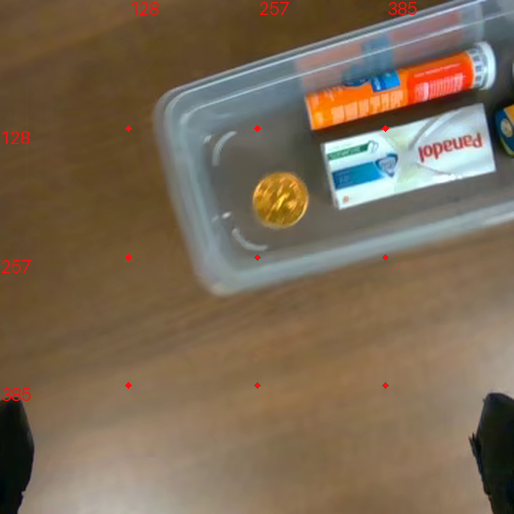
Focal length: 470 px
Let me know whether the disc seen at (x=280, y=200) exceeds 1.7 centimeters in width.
Yes.

